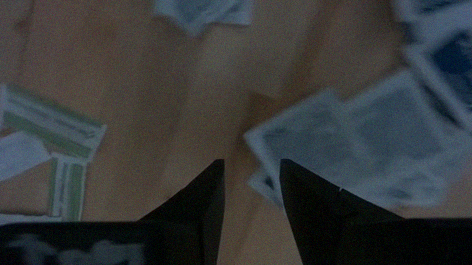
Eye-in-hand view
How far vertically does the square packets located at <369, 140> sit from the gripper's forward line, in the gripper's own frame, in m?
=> up: 0.009
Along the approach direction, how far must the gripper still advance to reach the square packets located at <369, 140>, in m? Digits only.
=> 0.016
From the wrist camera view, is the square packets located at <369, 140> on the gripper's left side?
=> nope
